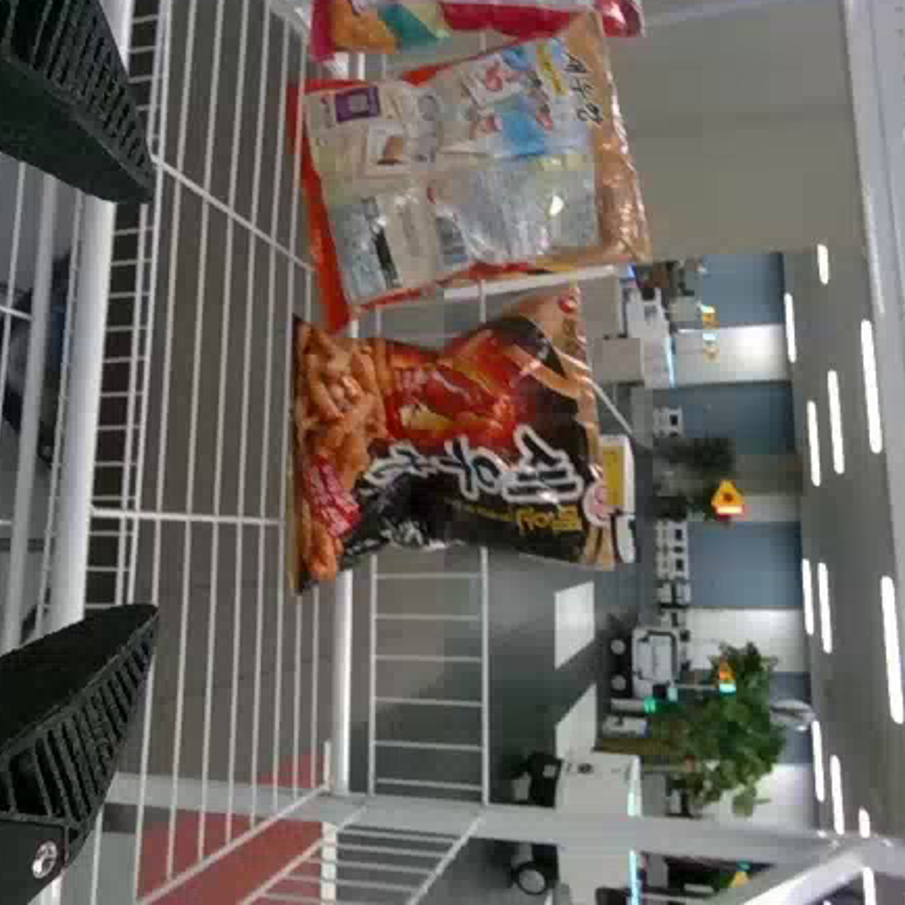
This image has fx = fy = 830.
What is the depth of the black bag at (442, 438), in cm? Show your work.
Physical span ≈ 17.7 cm
Edges: (292, 451), (598, 425)
Span in the image = √((598 - 292)² + (451 - 425)²) = 307 px
Distance from the camera = focal length × physical span / span in the image = 830 × 17.7 / 307 = 47.9 cm
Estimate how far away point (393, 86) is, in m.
0.53
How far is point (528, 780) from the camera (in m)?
4.64
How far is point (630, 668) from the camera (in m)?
7.73
